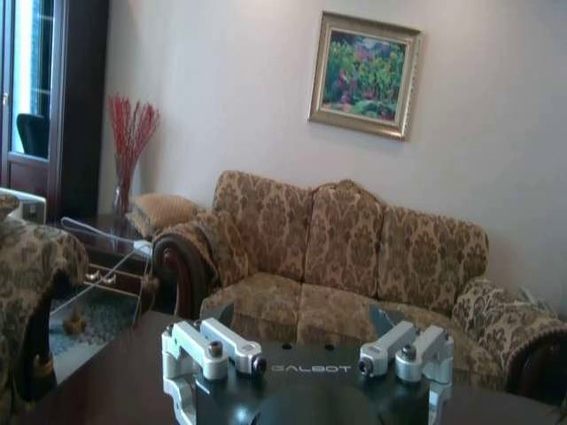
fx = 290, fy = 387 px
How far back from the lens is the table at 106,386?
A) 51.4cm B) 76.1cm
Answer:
B) 76.1cm
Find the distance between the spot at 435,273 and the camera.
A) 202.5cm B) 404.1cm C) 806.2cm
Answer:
A) 202.5cm
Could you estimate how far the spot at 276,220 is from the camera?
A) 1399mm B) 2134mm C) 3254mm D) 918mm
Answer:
B) 2134mm
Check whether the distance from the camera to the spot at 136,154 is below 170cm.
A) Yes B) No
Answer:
B) No
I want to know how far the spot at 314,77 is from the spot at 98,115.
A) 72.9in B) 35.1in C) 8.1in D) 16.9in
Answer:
A) 72.9in
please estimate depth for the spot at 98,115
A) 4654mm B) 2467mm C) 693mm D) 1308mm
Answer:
B) 2467mm
